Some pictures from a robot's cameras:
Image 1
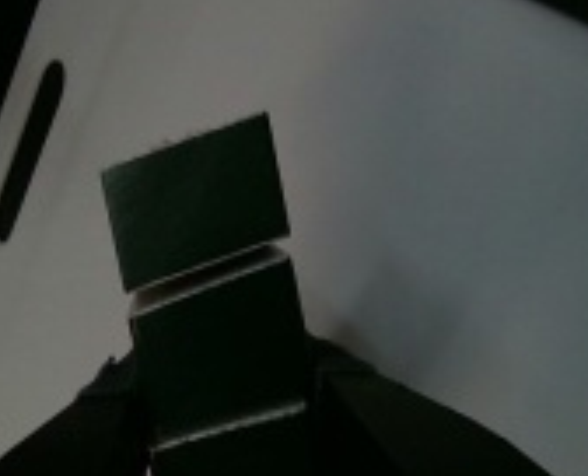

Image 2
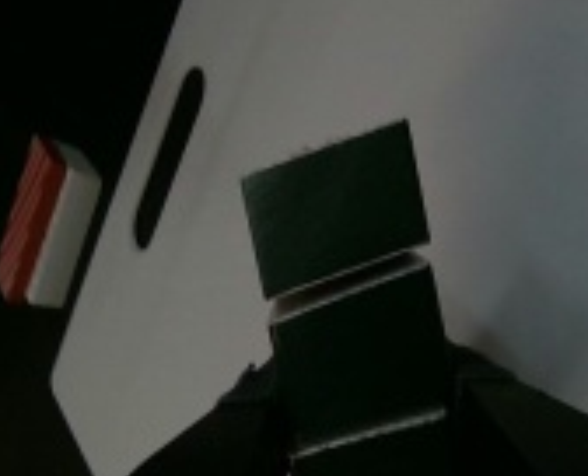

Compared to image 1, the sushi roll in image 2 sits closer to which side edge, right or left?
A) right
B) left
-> A
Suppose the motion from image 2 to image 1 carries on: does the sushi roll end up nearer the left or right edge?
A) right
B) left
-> B
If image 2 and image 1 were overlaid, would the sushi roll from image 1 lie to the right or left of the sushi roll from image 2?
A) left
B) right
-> A
